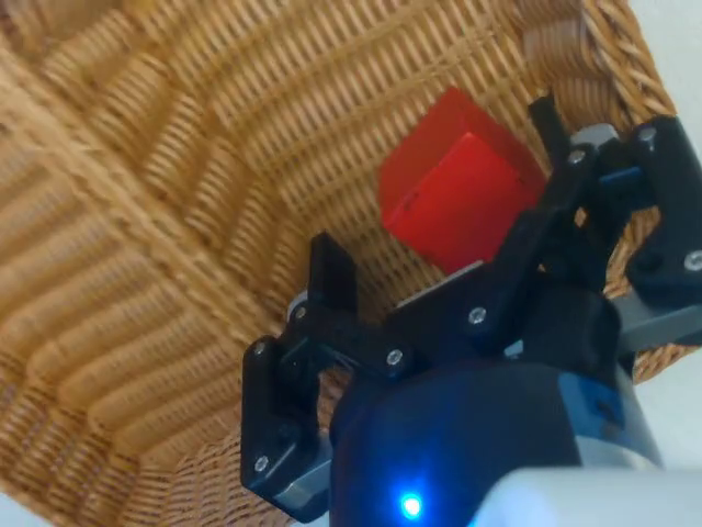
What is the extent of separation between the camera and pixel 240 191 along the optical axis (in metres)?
0.30

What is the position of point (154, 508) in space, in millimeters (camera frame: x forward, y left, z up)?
(434, 129, -151)

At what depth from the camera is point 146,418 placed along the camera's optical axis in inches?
16.65

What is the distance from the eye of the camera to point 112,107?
0.841 feet

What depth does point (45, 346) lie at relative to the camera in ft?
1.27

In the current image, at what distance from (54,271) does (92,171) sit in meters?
0.12

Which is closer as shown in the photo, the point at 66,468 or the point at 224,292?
the point at 224,292

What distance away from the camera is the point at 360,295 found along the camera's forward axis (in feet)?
1.15

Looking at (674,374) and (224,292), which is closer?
(224,292)

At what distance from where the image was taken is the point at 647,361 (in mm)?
329

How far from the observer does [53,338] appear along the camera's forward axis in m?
0.38

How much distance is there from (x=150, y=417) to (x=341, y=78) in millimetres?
253

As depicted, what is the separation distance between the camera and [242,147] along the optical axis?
0.30 m

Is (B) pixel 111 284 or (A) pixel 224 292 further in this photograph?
(B) pixel 111 284

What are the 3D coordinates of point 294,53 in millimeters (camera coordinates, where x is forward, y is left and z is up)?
(277, 24, 92)

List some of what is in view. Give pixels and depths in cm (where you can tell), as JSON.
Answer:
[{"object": "cube", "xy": [454, 198]}, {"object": "basket wall", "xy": [165, 165], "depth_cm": 26.8}]

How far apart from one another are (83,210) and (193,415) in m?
0.15

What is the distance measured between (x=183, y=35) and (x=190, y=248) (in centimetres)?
8.7
